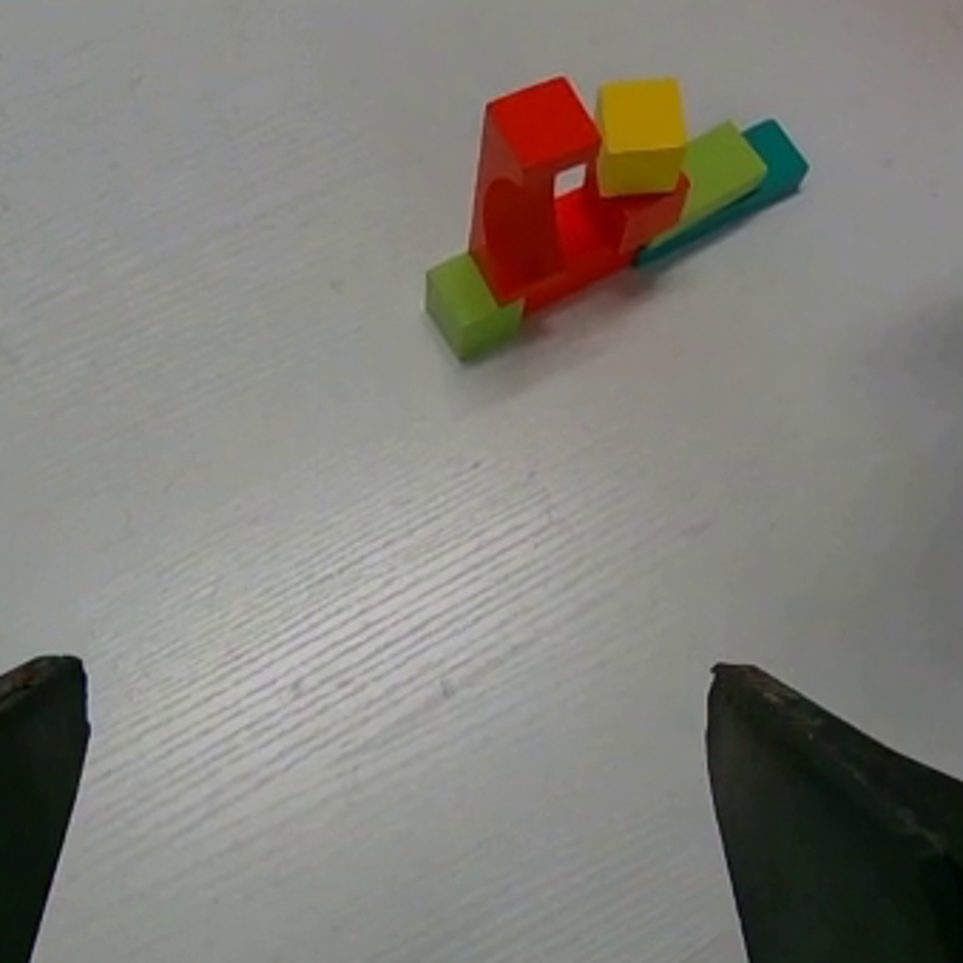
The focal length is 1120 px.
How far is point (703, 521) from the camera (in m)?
0.381
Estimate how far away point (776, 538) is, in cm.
38.0
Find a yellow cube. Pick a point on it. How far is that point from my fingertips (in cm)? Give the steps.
Where the fingertips would meet: pixel (390, 687), depth ≈ 14.9 cm
Yellow cube: pixel (637, 112), depth ≈ 34.0 cm
Forward = object depth − fingertip depth = 34.0 − 14.9 = 19.1 cm
Right of the fingertips ≈ 6.9 cm
Down from the fingertips ≈ -15.5 cm
Distance = √(forward² + right² + down²) = √(19.1² + 6.9² + (-15.5)²) = 25.5 cm
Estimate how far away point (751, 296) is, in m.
0.407
